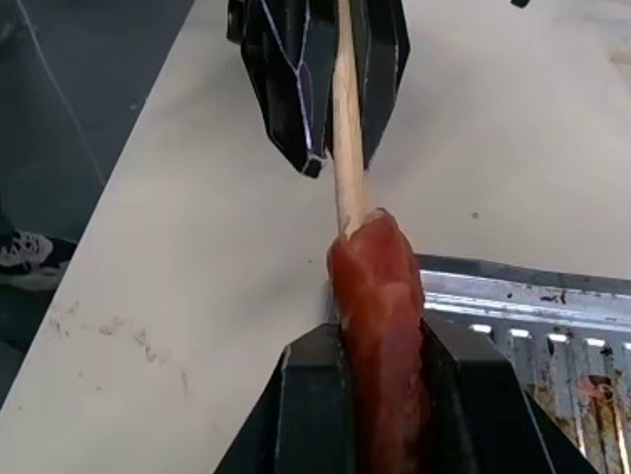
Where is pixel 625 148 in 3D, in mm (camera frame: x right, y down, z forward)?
(131, -37, 274)

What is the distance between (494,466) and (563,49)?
307 mm

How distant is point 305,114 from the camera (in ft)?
0.413

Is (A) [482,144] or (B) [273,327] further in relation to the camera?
(A) [482,144]

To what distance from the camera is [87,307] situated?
206 mm

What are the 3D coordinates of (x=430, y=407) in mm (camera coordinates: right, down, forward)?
(13, 20, 75)

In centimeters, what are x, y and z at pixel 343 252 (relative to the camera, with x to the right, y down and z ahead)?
(0.4, 0.2, 9.1)

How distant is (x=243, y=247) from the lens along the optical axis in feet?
0.741

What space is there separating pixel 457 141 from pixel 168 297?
13.3 centimetres

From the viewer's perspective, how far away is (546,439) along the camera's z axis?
0.217 feet

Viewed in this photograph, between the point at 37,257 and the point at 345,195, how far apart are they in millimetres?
1150

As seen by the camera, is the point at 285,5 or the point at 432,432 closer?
the point at 432,432

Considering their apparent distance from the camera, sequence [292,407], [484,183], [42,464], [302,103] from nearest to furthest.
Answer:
[292,407]
[302,103]
[42,464]
[484,183]

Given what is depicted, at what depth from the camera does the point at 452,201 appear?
0.805ft

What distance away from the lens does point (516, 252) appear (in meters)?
0.231

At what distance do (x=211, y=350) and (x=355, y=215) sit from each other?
104 mm

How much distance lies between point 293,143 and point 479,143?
0.160 meters

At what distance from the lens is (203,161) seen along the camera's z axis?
0.830 ft

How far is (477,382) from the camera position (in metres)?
0.071

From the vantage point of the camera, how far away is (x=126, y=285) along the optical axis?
213 mm

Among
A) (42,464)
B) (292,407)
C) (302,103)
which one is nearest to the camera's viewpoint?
(292,407)

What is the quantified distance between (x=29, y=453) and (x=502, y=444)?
0.486 ft

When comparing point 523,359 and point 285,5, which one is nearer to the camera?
point 285,5
